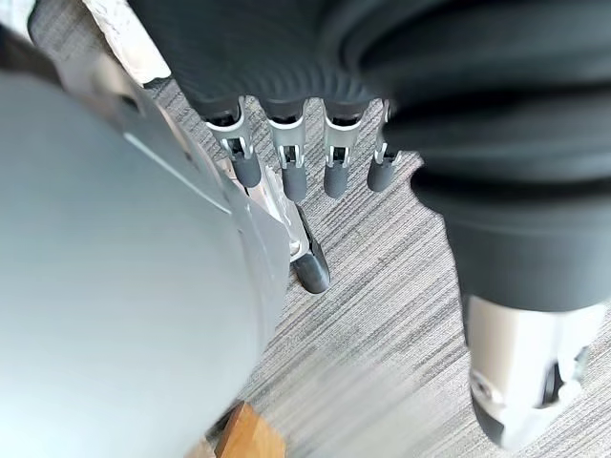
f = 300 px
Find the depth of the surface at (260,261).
The surface at (260,261) sits about 16.2cm away.
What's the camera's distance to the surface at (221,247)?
9.6cm.
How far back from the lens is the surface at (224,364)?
It's 9.5cm away.
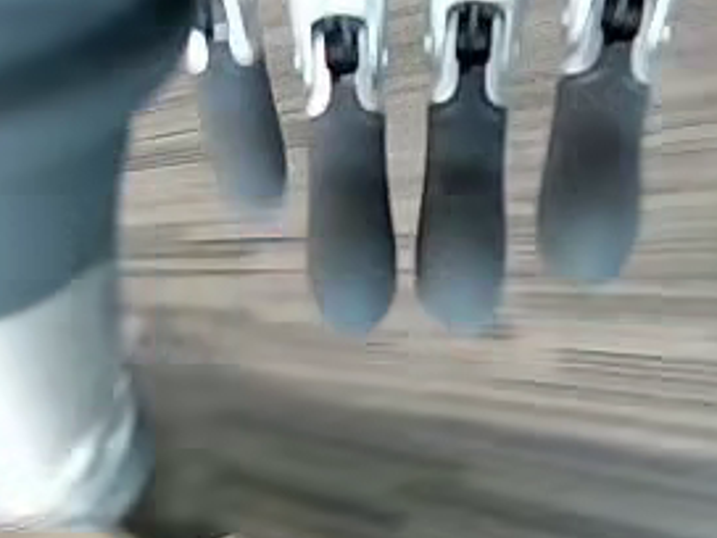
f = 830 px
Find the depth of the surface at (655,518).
The surface at (655,518) sits about 66.6cm away.
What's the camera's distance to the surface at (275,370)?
95.6cm.
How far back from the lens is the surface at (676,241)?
It's 61.2cm away.
